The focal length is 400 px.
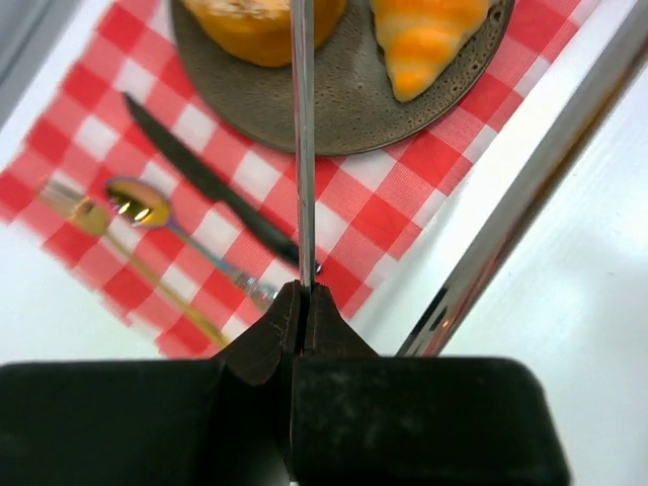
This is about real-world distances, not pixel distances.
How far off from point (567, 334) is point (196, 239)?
283mm

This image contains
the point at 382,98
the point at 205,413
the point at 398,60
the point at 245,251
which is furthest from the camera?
the point at 245,251

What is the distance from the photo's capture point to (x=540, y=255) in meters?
0.278

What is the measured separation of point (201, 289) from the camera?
31.4 centimetres

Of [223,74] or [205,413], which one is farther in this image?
[223,74]

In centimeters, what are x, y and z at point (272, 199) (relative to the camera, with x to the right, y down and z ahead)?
(-4.2, -3.3, 30.3)

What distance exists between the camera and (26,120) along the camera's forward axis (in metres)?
0.334

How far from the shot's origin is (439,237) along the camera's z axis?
0.287m

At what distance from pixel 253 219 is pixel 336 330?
0.717 feet

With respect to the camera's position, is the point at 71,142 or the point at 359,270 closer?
the point at 359,270

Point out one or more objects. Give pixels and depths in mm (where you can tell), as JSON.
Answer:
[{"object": "thin metal strip", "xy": [301, 152]}, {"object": "plate", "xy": [344, 101], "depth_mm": 284}, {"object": "croissant", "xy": [430, 41], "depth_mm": 243}, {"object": "bun", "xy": [257, 20], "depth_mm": 223}]

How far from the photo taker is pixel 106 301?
1.072 feet

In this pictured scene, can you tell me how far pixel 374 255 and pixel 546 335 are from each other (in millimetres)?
134

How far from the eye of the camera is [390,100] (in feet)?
0.910

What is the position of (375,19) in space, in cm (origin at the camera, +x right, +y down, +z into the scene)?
(3.1, -14.7, 26.0)

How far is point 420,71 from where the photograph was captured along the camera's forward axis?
0.253 m

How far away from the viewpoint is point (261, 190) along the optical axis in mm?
303

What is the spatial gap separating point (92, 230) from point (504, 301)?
1.081 ft
